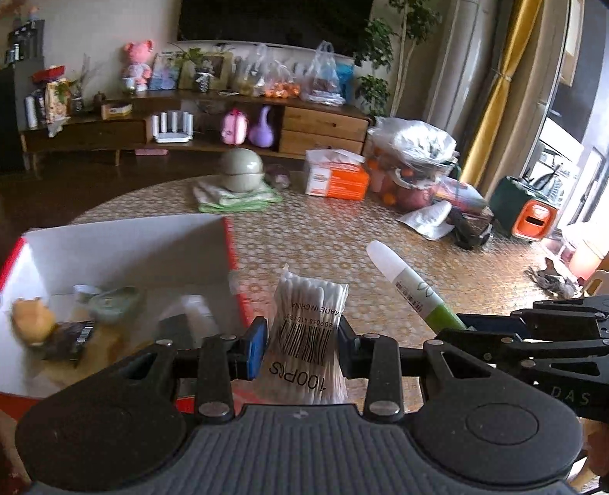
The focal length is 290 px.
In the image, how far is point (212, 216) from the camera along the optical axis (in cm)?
31.5

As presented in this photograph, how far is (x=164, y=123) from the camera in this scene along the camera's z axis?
1.59m

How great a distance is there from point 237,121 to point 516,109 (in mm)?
1679

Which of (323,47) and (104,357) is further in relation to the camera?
(323,47)

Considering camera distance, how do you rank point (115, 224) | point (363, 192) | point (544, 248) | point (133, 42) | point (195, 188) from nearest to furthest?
1. point (115, 224)
2. point (195, 188)
3. point (363, 192)
4. point (544, 248)
5. point (133, 42)

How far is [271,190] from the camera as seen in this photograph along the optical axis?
1.969 feet

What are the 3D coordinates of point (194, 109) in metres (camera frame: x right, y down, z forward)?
(-0.732, -0.928, 1.685)

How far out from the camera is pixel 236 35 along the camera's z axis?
1.41 m

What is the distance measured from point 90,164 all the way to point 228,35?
129.0 centimetres

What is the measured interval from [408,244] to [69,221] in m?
1.57

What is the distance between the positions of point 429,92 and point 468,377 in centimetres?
195.8

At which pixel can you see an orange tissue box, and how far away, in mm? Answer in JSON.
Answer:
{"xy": [337, 180], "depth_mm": 603}

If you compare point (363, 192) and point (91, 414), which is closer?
point (91, 414)

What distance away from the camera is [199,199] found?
52.2cm

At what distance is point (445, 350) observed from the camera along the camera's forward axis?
8.6 cm

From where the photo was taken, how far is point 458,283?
1.561 ft

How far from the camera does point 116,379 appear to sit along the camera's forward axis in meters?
0.06

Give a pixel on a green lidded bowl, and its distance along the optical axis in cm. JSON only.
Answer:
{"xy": [240, 170], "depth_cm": 52.6}

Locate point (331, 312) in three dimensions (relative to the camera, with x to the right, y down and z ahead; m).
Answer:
(0.012, 0.030, 0.133)
